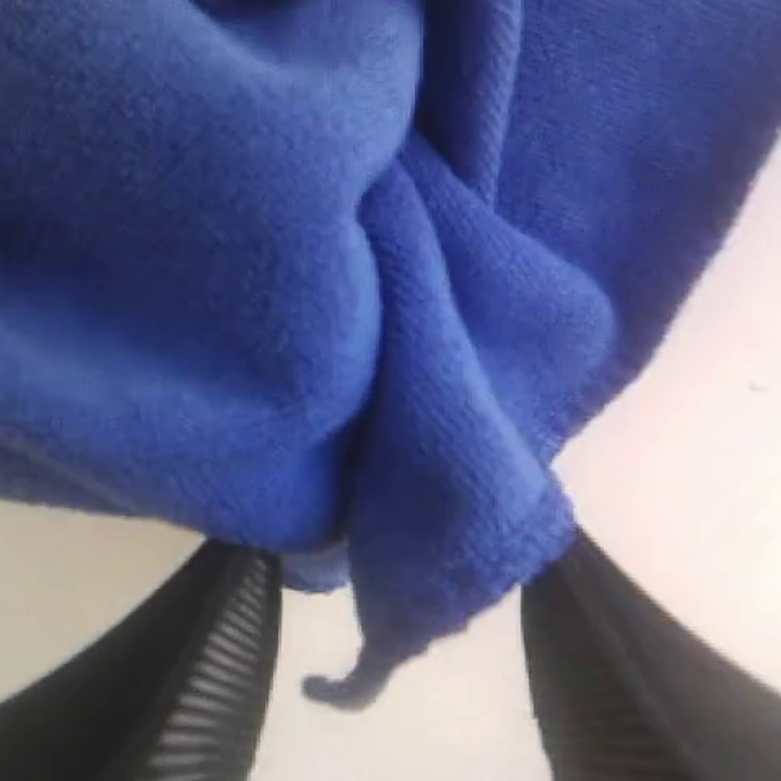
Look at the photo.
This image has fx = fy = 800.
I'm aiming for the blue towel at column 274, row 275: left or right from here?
left

